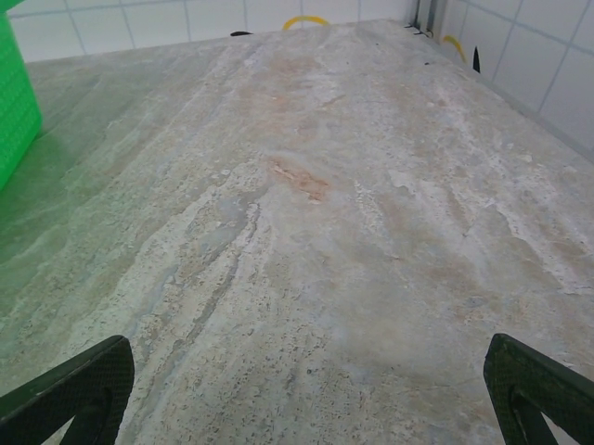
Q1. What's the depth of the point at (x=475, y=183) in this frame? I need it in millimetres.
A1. 217 millimetres.

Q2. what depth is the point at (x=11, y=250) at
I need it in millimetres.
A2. 195 millimetres.

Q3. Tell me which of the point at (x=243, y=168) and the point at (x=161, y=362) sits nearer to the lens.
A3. The point at (x=161, y=362).

